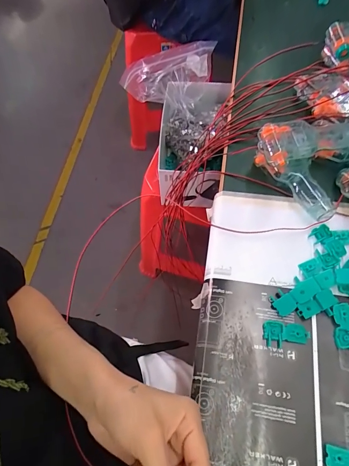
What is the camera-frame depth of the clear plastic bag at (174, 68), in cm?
60.0
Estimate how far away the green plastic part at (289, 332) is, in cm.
31.1
